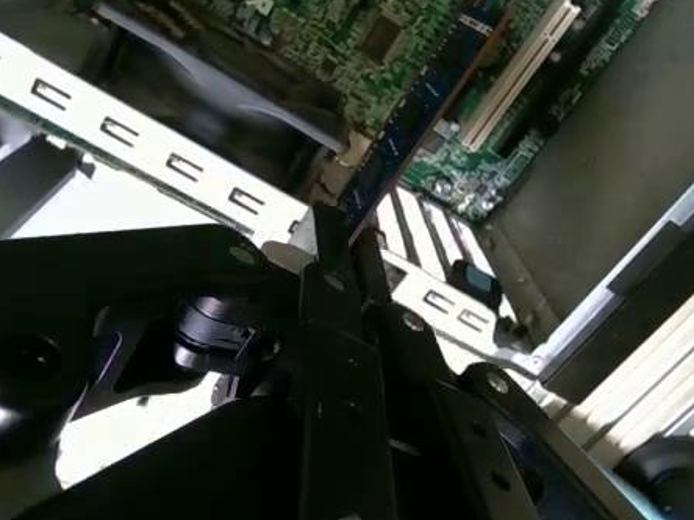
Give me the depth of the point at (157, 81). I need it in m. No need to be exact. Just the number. 0.20
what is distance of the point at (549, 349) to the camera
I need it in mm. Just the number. 237
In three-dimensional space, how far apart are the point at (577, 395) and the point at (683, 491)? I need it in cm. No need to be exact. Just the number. 32
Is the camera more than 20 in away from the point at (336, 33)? No.
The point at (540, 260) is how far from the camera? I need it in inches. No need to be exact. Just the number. 12
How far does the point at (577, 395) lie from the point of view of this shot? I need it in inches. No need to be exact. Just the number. 9
